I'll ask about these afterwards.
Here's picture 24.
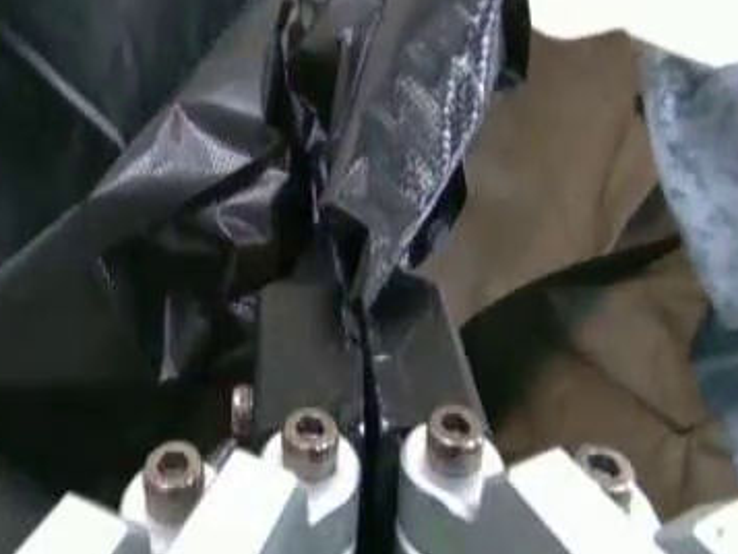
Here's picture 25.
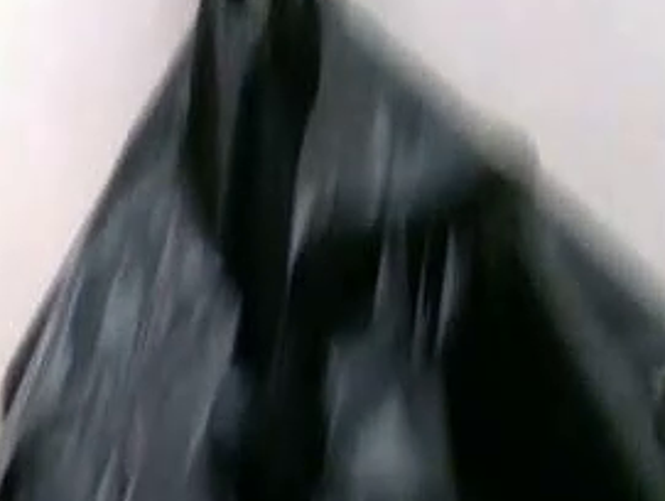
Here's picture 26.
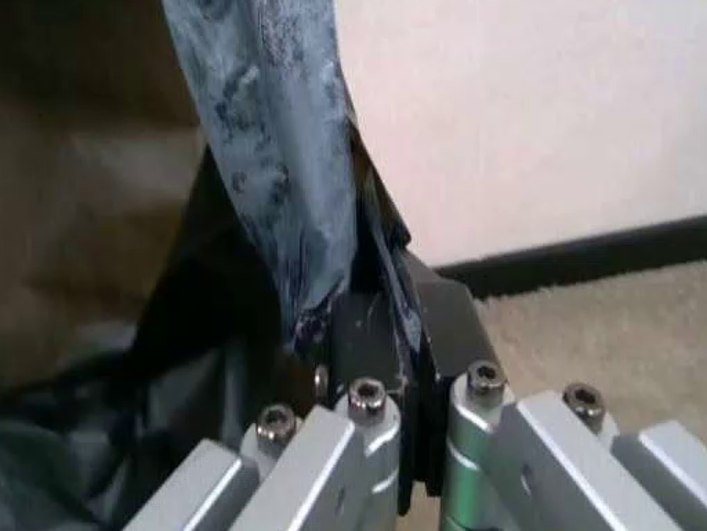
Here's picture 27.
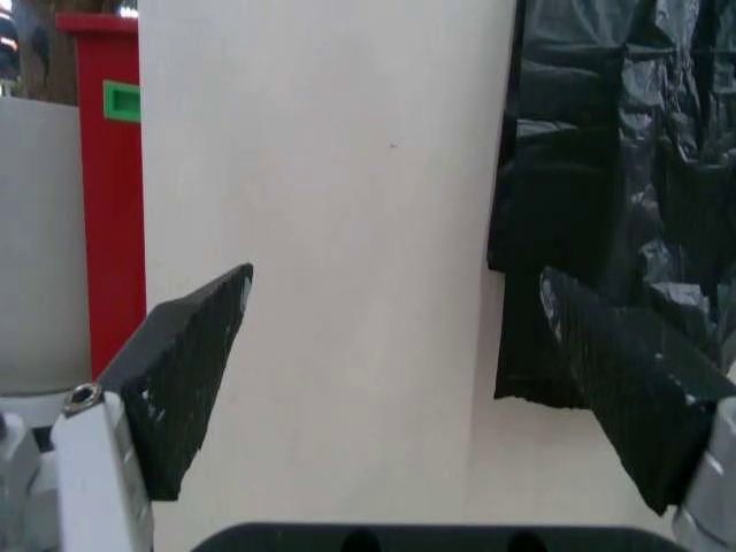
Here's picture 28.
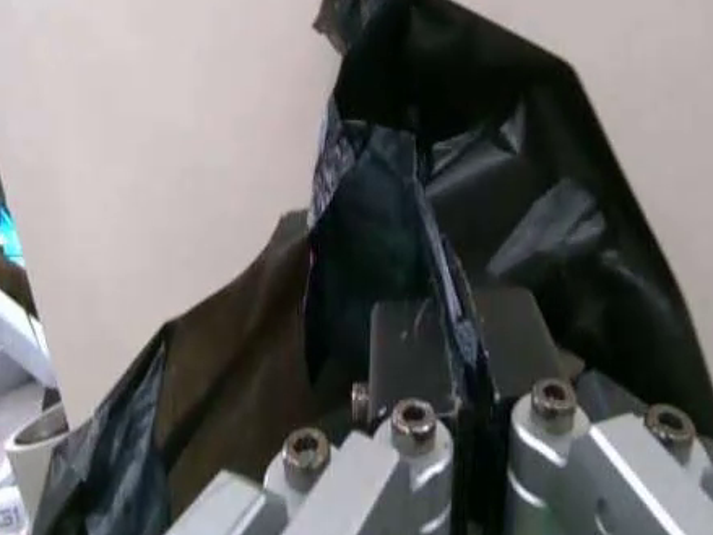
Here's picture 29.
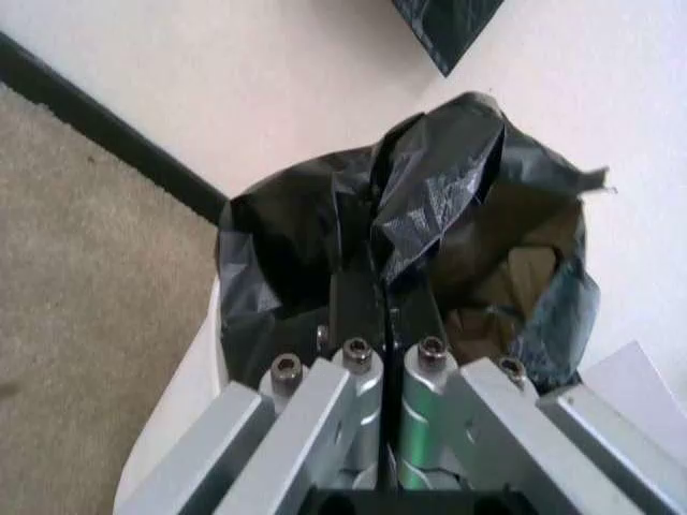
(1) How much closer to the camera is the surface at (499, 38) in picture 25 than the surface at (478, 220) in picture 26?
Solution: 209 millimetres
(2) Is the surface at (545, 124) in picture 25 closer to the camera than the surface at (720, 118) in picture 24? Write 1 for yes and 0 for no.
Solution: 0
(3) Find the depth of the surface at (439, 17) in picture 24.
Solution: 125 millimetres
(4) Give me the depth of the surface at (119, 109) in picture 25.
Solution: 369 millimetres
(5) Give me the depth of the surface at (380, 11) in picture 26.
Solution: 428 millimetres
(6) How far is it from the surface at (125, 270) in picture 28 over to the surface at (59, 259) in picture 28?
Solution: 105 millimetres
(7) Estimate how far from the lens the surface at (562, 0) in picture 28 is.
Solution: 405 millimetres
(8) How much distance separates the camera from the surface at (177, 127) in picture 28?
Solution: 561 millimetres
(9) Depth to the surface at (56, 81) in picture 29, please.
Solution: 480 millimetres
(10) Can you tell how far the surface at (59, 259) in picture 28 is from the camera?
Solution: 663 millimetres
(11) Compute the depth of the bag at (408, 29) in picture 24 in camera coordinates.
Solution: 124 millimetres
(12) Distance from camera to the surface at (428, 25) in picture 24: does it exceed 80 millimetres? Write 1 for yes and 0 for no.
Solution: 1
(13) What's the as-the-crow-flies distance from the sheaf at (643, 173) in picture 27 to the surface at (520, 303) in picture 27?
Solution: 150 millimetres
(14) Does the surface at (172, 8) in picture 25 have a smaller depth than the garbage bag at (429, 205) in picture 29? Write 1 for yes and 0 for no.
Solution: 0
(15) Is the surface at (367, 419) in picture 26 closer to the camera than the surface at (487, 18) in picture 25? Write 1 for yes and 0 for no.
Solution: 1
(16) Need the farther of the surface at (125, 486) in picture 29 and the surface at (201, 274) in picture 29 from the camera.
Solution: the surface at (201, 274) in picture 29
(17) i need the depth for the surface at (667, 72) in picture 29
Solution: 560 millimetres
